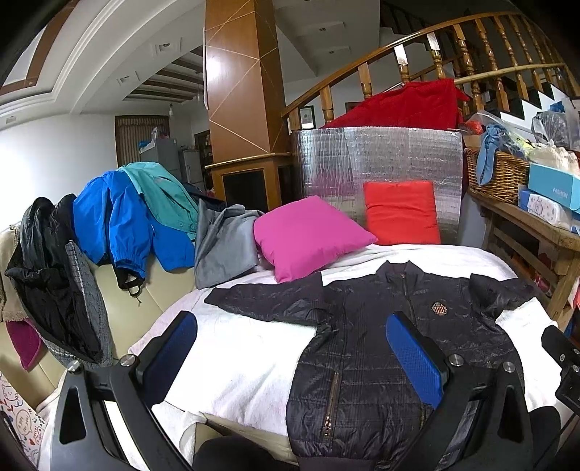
What's the z-distance of point (411,367) from the camera?
(1) 0.079 meters
(2) 0.041 meters
(1) 0.079 meters

Measure the straight-line distance from point (288,183) to point (411,367).
(1) 1.287 meters
(2) 0.793 meters
(3) 2.088 meters
(1) 1.287 meters

How far does point (383,231) lie from the point of view of this shot?
(1) 1.021 meters
(2) 0.576 meters
(1) 1.021 meters

Point (288,183) vs point (418,149), which is nearer the lens?
(1) point (288,183)
(2) point (418,149)
(2) point (418,149)

Which is more close to camera, point (167,148) or point (347,159)?
(1) point (167,148)
(2) point (347,159)
(2) point (347,159)

From this vantage point, how far off is point (305,433)?
(1) 0.285 meters
(2) 0.537 meters
(1) 0.285 meters

